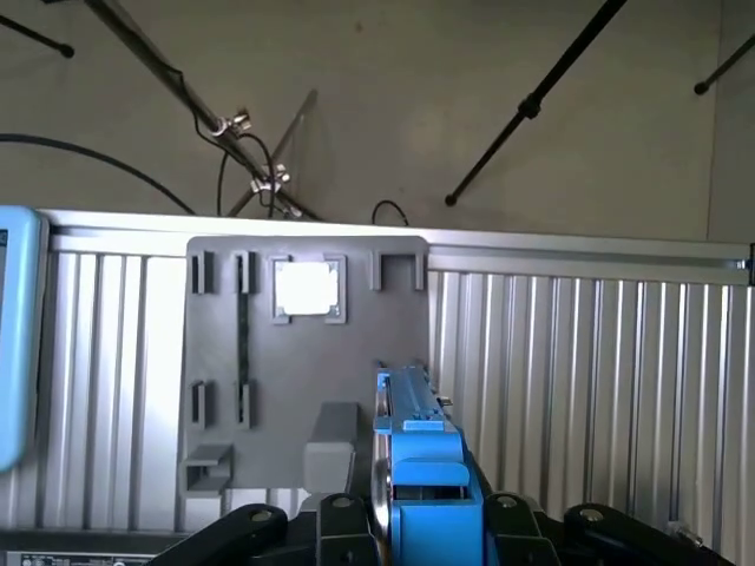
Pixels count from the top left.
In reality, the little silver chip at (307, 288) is five centimetres wide.
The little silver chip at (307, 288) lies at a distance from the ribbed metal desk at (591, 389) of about twenty-seven centimetres.
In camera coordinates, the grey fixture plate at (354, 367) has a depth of forty centimetres.
